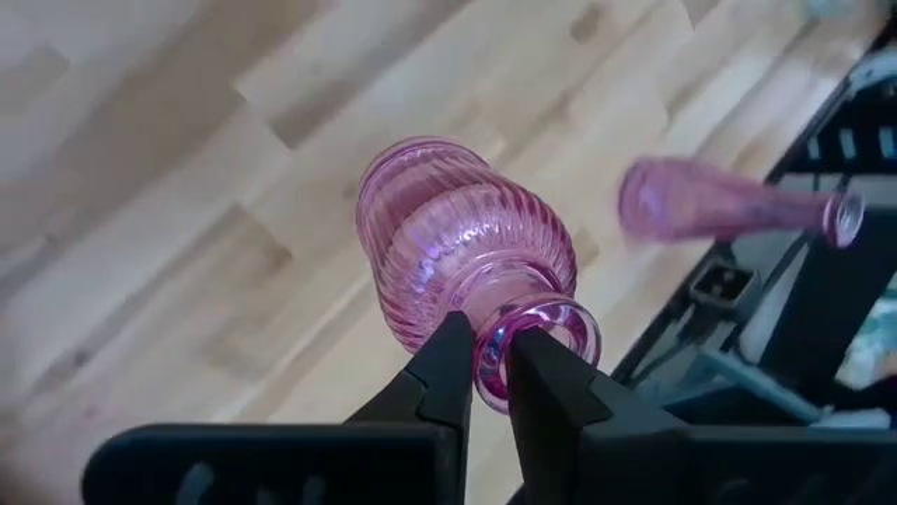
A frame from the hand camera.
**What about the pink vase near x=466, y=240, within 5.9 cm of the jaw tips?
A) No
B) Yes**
B) Yes

